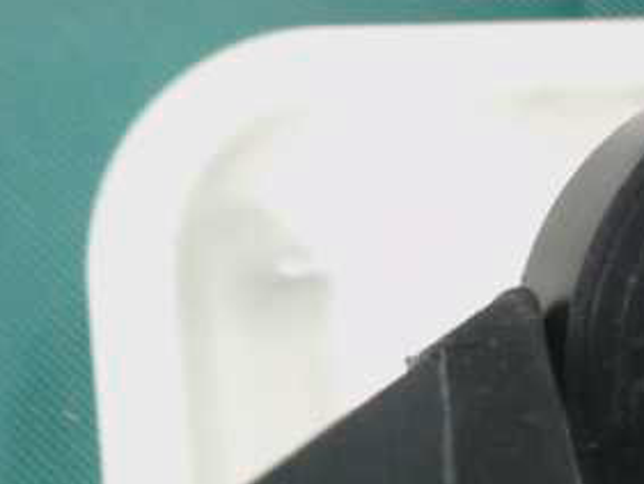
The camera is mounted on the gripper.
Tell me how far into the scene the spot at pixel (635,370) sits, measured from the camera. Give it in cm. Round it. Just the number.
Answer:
15
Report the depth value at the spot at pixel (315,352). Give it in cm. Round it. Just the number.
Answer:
22
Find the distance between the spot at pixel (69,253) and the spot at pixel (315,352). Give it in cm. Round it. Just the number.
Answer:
4
